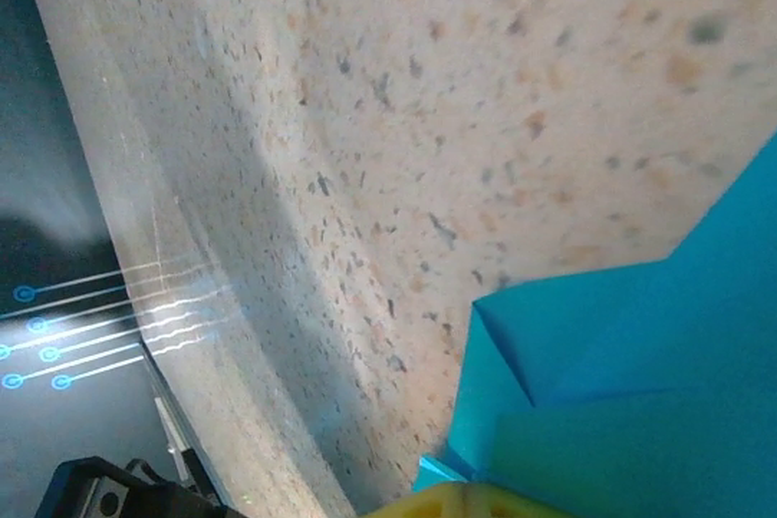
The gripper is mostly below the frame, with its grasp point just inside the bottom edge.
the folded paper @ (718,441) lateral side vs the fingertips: Right.
